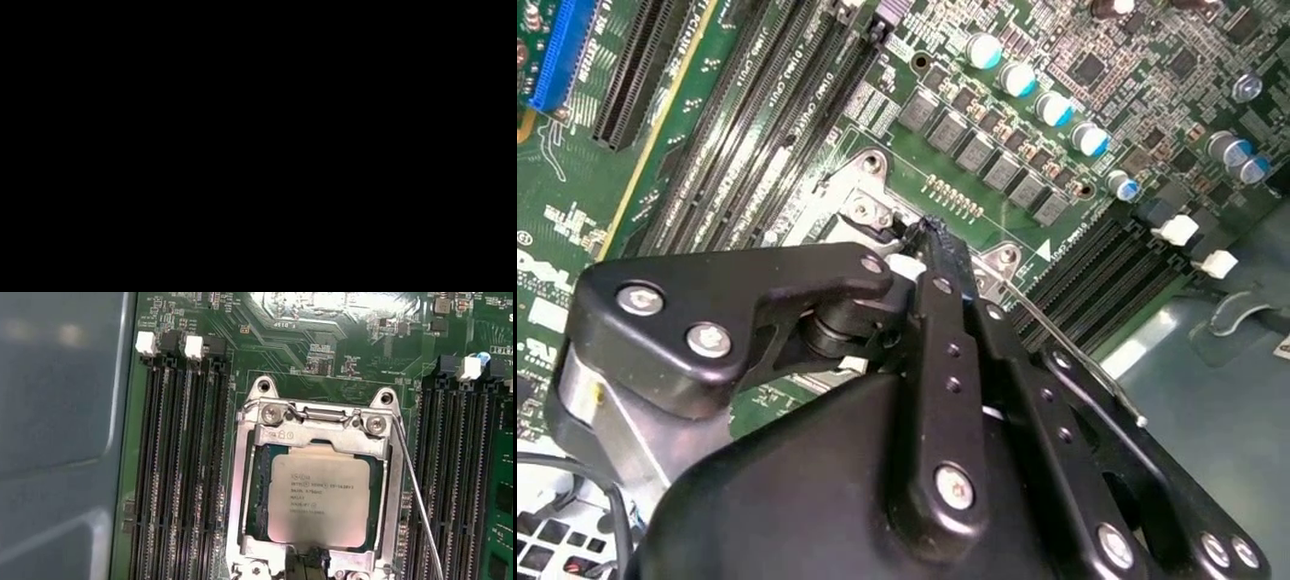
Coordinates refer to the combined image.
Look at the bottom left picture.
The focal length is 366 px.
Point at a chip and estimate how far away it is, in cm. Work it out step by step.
Pixel: (318, 495)
Edge pixels: (269, 492), (369, 502)
Size in the image = sqrt((369 - 269)^2 + (502 - 492)^2) = 100 px
Real size: about 4.4 cm
Distance from the camera = focal length * real size / size in the image = 366 * 4.4 / 100 = 16.1 cm
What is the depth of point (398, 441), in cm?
16.5
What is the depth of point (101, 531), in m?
0.17
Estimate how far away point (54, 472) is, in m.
0.13
